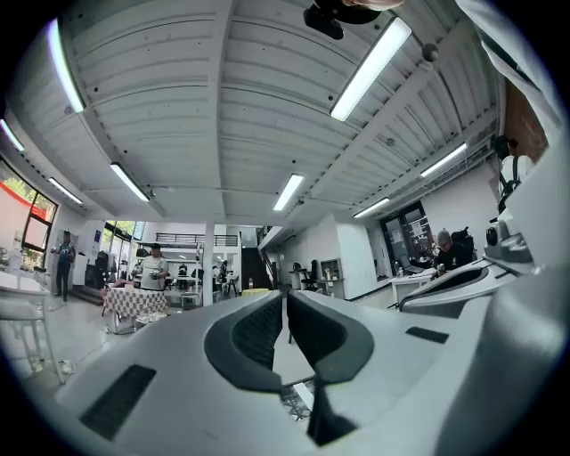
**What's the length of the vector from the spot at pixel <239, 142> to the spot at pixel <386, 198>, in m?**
Measured point to point, the spot at pixel <239, 142> and the spot at pixel <386, 198> are 3.39 m apart.

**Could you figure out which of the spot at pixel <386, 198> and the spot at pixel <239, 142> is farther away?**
Ranking the spot at pixel <386, 198> and the spot at pixel <239, 142> by depth, the farther comes out as the spot at pixel <386, 198>.

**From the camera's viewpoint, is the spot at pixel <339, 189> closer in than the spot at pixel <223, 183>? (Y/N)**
N.

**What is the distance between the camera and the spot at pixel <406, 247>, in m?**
The camera sees the spot at pixel <406, 247> at a depth of 3.67 m.

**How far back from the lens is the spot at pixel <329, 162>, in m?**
The z-distance from the camera to the spot at pixel <329, 162> is 2.25 m.

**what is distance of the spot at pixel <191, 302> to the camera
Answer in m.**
The spot at pixel <191, 302> appears at a camera distance of 2.56 m.

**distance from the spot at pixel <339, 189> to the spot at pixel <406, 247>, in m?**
The spot at pixel <406, 247> lies at a distance from the spot at pixel <339, 189> of about 3.35 m.

